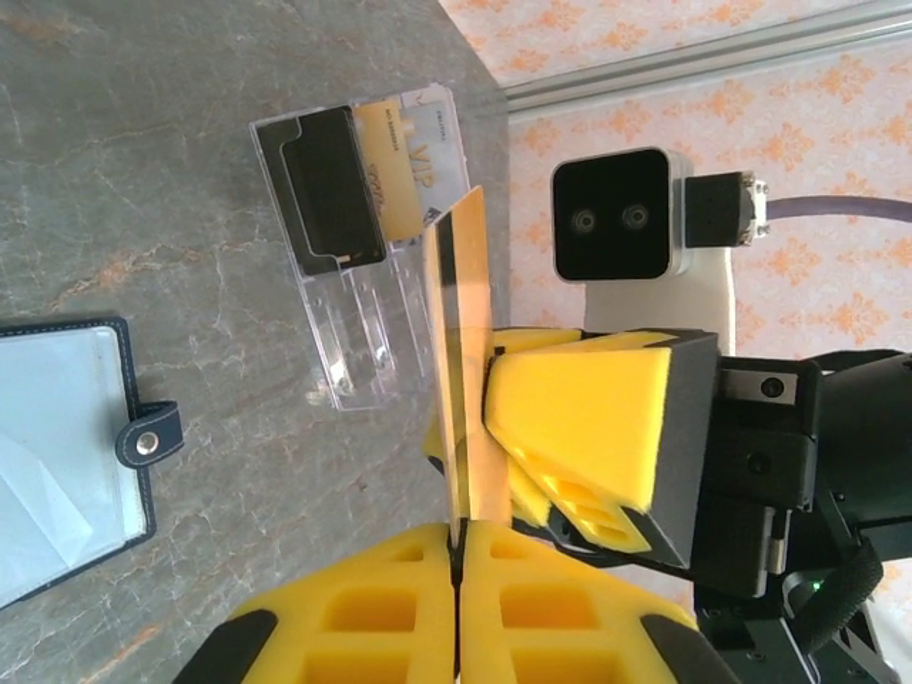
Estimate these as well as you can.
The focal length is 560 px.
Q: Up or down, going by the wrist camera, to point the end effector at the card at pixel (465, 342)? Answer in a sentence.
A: In the wrist camera frame, the gripper points at the card at pixel (465, 342) by going up.
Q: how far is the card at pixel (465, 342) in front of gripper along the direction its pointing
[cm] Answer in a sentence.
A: Ignoring sideways offset, the card at pixel (465, 342) is ahead of the fingertips along the gripper's axis by 2.0 cm.
